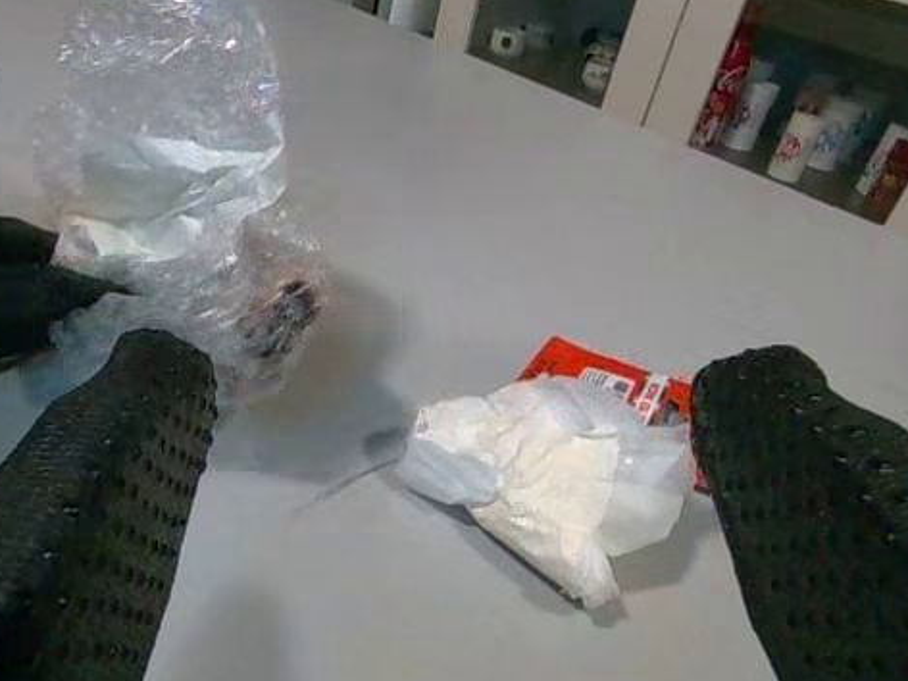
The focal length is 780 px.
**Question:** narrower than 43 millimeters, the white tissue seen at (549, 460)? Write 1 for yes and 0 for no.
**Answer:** 0

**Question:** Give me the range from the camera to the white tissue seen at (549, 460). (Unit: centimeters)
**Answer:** Roughly 20 centimeters.

